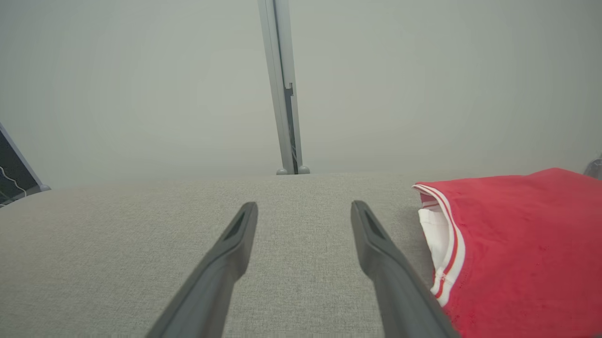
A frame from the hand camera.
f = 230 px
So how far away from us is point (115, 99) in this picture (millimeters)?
700 mm.
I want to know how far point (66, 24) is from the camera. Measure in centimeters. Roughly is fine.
60 cm.
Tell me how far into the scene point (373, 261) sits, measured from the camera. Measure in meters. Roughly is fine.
0.08 m.
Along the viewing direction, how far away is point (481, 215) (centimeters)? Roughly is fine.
23 cm.
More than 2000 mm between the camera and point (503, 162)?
No.
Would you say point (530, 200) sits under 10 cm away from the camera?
No.
